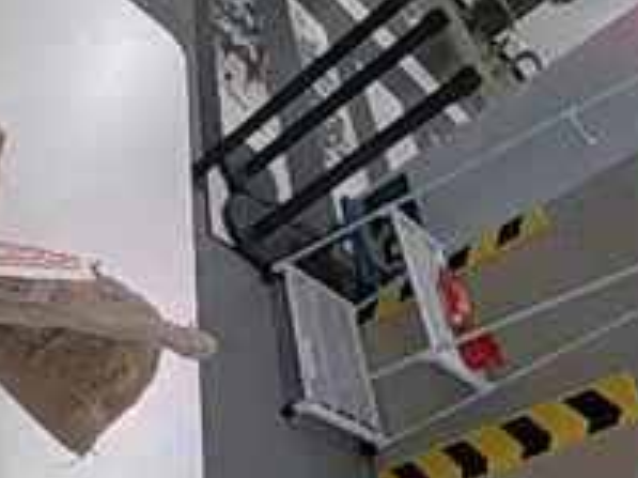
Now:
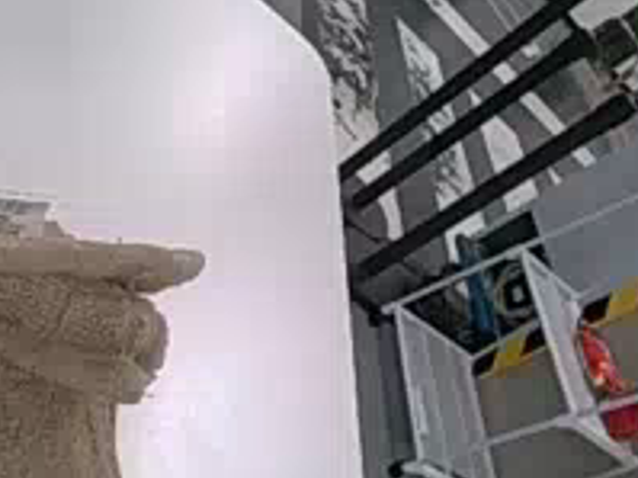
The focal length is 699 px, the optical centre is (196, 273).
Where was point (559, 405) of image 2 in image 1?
[422, 341]
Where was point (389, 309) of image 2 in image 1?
[279, 267]
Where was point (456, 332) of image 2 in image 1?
[343, 285]
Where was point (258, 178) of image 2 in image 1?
[119, 144]
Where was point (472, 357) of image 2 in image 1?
[356, 308]
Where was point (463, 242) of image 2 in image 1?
[347, 202]
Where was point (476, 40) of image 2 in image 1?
[360, 9]
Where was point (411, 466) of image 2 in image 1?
[301, 406]
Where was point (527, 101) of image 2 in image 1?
[405, 64]
